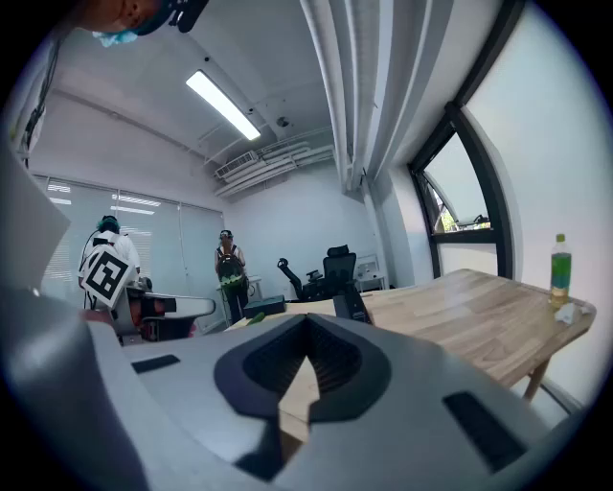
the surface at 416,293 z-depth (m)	0.57
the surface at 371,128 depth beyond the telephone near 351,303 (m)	0.52
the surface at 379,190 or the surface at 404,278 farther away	surface at 379,190
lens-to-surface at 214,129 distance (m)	1.80
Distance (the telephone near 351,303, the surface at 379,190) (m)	1.96
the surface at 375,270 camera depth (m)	2.14
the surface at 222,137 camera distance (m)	2.05
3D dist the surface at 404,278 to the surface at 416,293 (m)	1.30
